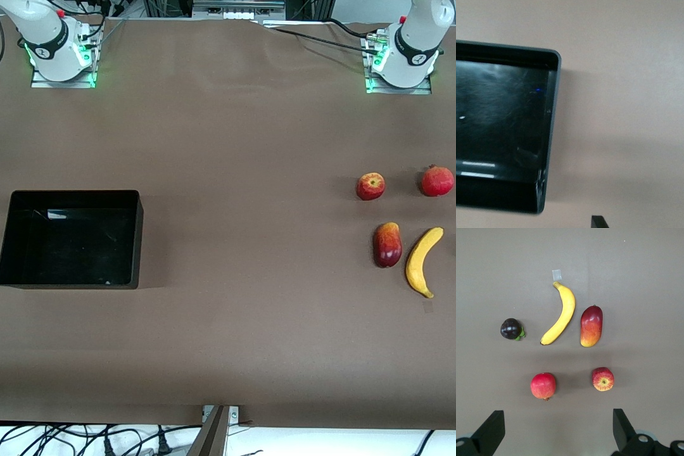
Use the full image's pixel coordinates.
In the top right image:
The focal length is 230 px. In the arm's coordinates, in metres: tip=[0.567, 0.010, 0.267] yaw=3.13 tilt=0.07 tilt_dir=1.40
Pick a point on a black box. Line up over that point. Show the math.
Black box: at (552, 112)
Spot straight below the gripper: (534, 142)
Gap right in the picture ~ 0.028 m
Gap up in the picture ~ 0.062 m
Picture right, in the arm's axes = (cos(yaw), sin(yaw)) = (cos(3.13), sin(3.13)) = (-1.000, 0.012)
Picture up, in the arm's axes = (-sin(yaw), cos(yaw)) = (-0.012, -1.000)
Move = gap right * picture right + gap up * picture up = 0.028 * (-1.000, 0.012) + 0.062 * (-0.012, -1.000) = (-0.029, -0.062) m
Goal = tip + move = (0.567, 0.010) + (-0.029, -0.062) = (0.538, -0.052) m
Distance to move = sqrt((-0.029)**2 + (-0.062)**2) = 0.068 m
Lined up before moving (within 0.02 m)? 0.068 >= 0.02, so no
